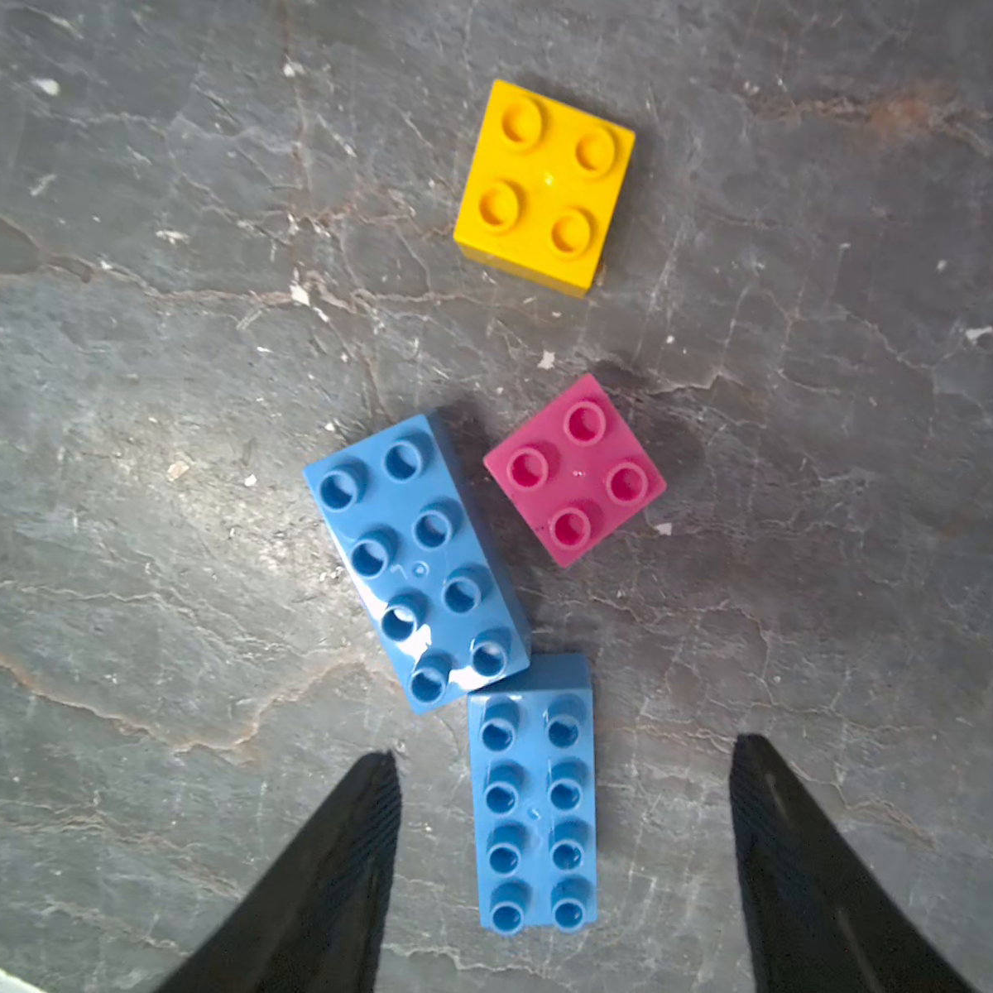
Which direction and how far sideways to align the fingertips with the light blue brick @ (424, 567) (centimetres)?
Left by 3.1 cm

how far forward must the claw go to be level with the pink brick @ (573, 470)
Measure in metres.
0.055 m

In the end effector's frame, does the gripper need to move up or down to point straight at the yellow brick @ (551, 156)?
Up

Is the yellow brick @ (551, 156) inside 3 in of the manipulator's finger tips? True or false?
False

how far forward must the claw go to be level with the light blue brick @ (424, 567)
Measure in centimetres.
4.7 cm

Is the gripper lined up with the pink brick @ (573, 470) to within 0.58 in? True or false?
False

